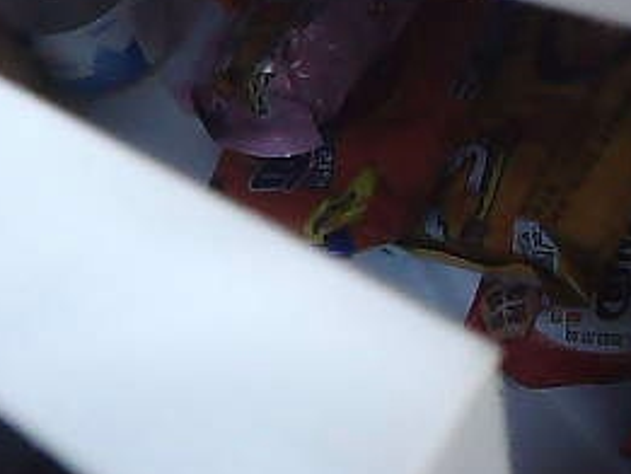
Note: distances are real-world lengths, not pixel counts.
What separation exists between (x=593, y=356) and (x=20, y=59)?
0.301 metres

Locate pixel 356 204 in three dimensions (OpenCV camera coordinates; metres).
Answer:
(0.016, -0.013, 0.437)

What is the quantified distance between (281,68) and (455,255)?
0.099m

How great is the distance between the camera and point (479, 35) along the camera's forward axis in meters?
0.467

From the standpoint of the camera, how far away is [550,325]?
0.416 meters

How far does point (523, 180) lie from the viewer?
42.3 centimetres

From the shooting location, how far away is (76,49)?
1.762 ft

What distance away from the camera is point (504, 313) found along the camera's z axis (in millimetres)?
423

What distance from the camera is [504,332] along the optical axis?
0.426 metres

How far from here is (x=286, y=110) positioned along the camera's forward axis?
0.435 metres

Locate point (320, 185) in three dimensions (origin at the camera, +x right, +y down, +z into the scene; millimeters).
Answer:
(2, -21, 440)

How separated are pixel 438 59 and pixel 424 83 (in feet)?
0.043

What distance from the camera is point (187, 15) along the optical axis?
0.566 m

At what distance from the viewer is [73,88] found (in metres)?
0.557

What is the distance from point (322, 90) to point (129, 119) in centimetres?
16.0

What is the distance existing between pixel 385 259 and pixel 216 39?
0.497 feet

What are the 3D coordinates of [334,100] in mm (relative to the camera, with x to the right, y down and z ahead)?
(8, -55, 446)
